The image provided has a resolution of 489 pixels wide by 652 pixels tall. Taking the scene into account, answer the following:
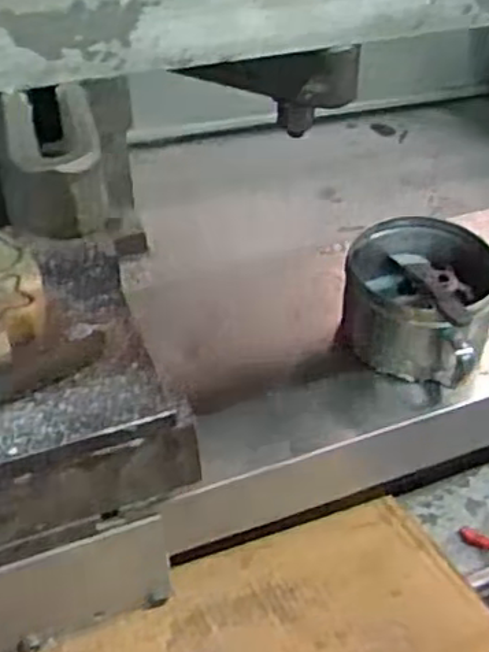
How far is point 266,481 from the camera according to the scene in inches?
25.26

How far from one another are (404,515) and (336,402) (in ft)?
0.422

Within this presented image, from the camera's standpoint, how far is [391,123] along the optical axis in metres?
1.278

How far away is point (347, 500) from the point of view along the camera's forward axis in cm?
71.8

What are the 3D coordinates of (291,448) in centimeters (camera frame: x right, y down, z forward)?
(3.7, 9.7, 64.0)

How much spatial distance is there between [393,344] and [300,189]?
498mm

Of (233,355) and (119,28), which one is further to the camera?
(233,355)

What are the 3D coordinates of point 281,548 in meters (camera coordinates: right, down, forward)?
(0.031, 0.183, 0.669)

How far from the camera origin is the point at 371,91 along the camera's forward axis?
1.286m

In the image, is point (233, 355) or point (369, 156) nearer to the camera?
point (233, 355)

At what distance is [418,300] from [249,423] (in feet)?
0.667

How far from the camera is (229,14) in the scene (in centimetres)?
31.7

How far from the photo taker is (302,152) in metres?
1.225

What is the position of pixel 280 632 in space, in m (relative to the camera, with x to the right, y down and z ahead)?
(0.027, 0.229, 0.610)

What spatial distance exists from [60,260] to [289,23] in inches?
14.52

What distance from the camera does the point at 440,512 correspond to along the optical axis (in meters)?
0.738

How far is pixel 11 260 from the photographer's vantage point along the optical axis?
22.90 inches

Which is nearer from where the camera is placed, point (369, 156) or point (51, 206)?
point (51, 206)

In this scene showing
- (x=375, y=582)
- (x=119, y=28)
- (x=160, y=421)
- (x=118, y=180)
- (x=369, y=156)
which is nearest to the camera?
(x=119, y=28)

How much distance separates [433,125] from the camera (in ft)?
4.095

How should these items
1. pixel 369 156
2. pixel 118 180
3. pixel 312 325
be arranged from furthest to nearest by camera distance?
1. pixel 369 156
2. pixel 118 180
3. pixel 312 325

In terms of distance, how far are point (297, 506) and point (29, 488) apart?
23.8cm

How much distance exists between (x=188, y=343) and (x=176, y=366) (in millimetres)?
36
